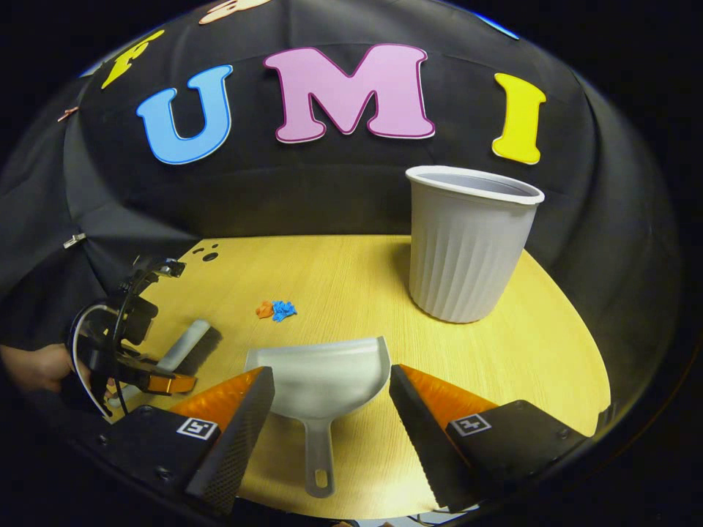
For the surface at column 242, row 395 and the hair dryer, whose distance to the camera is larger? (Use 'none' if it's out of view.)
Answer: none
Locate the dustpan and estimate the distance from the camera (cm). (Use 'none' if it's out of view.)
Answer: column 321, row 376, 28 cm
